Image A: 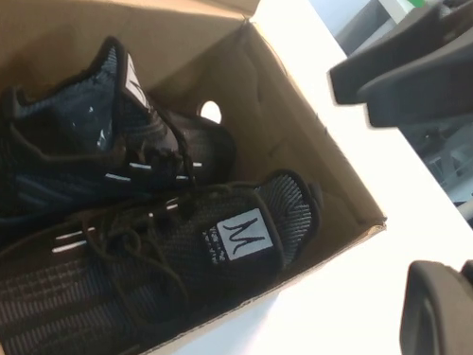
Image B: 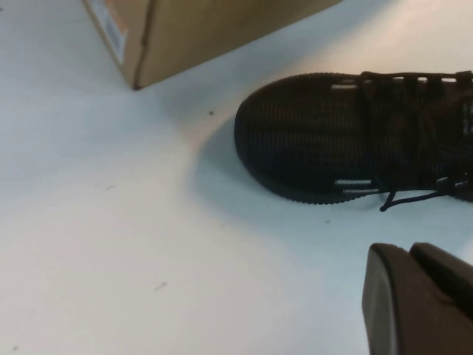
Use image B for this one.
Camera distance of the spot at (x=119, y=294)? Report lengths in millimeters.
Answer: 294
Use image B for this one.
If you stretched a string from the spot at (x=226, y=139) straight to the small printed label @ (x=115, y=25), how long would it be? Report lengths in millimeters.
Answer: 108
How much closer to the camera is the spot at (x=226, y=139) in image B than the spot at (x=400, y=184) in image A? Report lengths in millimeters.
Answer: 463
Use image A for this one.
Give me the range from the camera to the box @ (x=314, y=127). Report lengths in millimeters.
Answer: 458
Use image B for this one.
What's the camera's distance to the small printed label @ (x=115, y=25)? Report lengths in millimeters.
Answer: 274
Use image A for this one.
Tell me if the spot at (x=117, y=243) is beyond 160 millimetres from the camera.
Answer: yes
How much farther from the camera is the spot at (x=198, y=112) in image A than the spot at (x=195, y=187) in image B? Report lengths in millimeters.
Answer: 214
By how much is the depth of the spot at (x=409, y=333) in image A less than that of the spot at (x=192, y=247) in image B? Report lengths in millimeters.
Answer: 207
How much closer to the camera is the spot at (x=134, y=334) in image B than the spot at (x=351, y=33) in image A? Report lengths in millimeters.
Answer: 1247
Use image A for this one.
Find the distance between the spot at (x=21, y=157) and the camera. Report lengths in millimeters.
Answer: 317
